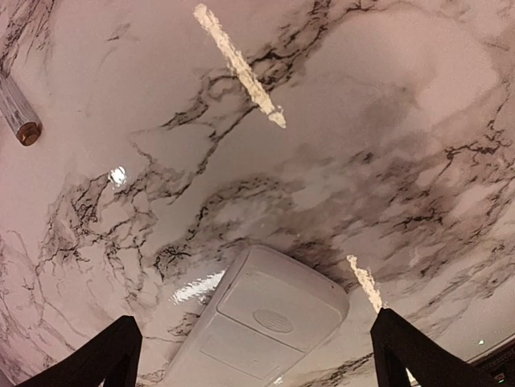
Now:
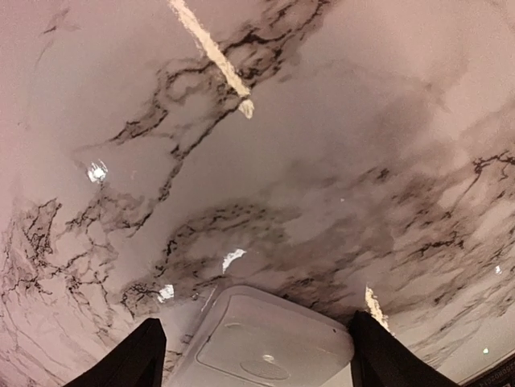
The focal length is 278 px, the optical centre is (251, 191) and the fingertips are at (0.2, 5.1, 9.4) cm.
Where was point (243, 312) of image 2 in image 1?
[260, 262]
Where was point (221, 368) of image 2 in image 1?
[236, 319]
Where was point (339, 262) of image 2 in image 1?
[335, 228]
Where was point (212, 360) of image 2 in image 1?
[229, 309]
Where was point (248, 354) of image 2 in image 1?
[260, 303]
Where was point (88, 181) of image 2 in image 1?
[139, 158]
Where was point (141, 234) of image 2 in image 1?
[179, 201]
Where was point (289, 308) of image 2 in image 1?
[296, 264]
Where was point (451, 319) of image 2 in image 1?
[438, 294]
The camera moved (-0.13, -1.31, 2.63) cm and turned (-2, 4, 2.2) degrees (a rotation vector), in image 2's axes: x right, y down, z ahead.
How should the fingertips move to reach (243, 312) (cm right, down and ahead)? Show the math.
In image 1: (260, 262)
Lens distortion: too large to triangulate
Depth by eye ≈ 7.9 cm
Right of the camera ≈ -0.2 cm
Down from the camera ≈ 3.6 cm
From the fingertips = (right, down, depth) − fingertips = (-0.2, 3.6, 7.9) − (0.2, 5.1, 9.4) = (-0.4, -1.5, -1.5) cm
Would closing now pinch that exact spot? no
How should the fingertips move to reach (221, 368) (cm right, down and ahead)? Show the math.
In image 1: (236, 319)
Lens distortion: too large to triangulate
Depth by eye ≈ 8.8 cm
Right of the camera ≈ -1.1 cm
Down from the camera ≈ 6.5 cm
From the fingertips = (right, down, depth) − fingertips = (-1.1, 6.5, 8.8) − (0.2, 5.1, 9.4) = (-1.3, 1.4, -0.6) cm
Would closing now pinch that exact spot? yes
